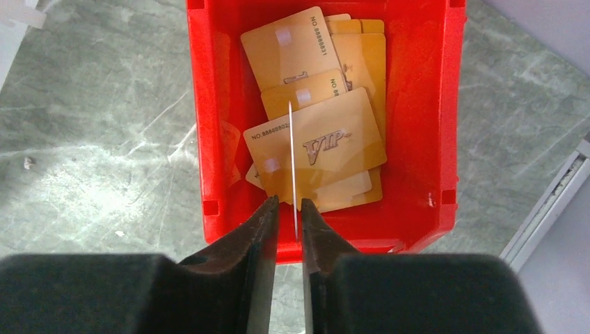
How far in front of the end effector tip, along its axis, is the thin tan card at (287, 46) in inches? 3.9 inches.
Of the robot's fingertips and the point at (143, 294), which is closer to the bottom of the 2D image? The point at (143, 294).
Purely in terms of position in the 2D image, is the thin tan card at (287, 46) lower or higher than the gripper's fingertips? Higher.
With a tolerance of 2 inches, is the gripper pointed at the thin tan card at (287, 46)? Yes.
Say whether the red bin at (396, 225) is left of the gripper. No.
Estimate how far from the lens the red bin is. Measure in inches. 7.6 inches.
